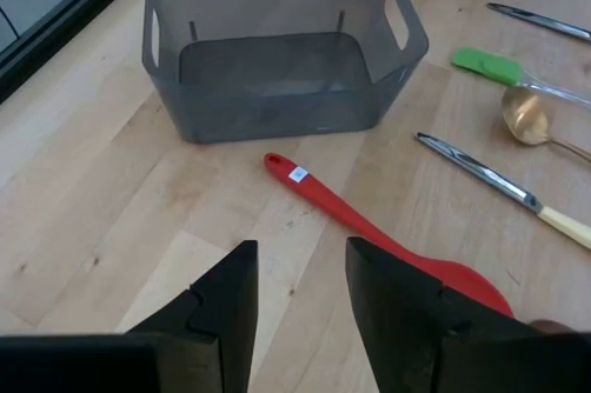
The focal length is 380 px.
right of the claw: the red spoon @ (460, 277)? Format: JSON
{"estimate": true}
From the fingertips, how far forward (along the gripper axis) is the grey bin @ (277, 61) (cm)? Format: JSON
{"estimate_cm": 28.0}
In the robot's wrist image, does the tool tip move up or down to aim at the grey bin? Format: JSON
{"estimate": "up"}
